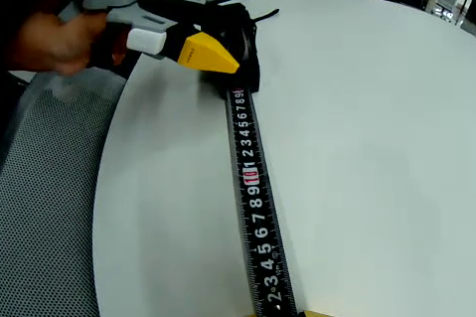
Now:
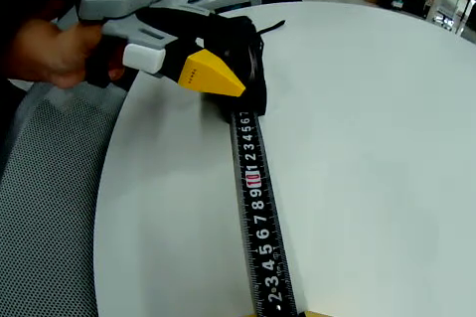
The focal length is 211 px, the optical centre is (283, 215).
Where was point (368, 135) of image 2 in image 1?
[358, 111]
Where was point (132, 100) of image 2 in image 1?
[132, 86]
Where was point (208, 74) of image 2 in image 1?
[205, 53]
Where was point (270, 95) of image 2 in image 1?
[263, 73]
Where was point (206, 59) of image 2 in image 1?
[203, 40]
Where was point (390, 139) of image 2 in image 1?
[380, 115]
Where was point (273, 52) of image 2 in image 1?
[268, 38]
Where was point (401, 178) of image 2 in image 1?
[392, 150]
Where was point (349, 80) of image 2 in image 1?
[341, 63]
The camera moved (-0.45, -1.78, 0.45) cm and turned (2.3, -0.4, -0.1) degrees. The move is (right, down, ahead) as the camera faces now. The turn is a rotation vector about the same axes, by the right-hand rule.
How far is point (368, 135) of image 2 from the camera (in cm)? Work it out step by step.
Same point in image 1: (358, 111)
Lens distortion: too large to triangulate
Depth by eye: about 16.7 cm
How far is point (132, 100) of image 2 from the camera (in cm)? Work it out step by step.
Same point in image 1: (132, 86)
Lens distortion: too large to triangulate
Depth by eye: about 20.8 cm
